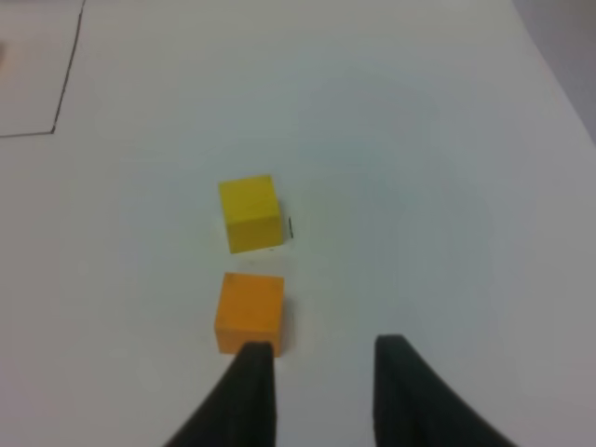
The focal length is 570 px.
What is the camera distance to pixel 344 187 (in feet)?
1.567

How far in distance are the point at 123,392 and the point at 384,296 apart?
188 mm

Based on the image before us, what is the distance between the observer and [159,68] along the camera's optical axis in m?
0.573

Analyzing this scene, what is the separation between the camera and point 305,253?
1.426ft

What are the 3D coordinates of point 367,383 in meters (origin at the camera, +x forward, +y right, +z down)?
(0.371, 0.044, 0.104)

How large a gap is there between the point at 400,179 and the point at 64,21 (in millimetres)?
407

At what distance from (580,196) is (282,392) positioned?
0.983 ft

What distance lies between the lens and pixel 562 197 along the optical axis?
475 millimetres

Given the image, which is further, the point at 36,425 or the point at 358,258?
the point at 358,258

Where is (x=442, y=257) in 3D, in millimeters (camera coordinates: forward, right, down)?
(435, 109, 25)

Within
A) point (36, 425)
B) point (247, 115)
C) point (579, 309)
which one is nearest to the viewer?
point (36, 425)

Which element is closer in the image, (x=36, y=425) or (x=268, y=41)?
(x=36, y=425)

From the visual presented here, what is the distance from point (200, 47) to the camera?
597mm

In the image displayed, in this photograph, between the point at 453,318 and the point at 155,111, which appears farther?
the point at 155,111

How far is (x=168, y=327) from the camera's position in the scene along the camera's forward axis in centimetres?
39.3

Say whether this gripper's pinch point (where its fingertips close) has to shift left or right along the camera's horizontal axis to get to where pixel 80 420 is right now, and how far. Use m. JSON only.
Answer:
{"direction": "left", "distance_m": 0.137}

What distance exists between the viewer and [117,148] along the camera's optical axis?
0.501 meters

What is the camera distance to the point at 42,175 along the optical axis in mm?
478

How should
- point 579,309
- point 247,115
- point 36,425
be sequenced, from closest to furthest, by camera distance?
point 36,425
point 579,309
point 247,115

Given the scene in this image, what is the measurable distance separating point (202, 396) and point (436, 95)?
36.1 cm

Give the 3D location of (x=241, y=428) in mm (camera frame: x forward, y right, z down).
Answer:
(84, -9, 30)

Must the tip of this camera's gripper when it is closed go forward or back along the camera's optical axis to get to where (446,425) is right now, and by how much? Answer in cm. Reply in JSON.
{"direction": "back", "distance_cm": 3.8}

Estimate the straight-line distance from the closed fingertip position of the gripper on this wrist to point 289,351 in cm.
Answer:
26.9

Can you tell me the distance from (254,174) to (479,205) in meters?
0.189

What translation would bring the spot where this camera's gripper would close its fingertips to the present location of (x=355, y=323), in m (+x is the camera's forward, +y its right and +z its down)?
(0.278, 0.036, 0.040)

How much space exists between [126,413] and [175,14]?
0.449 m

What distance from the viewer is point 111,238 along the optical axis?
0.439m
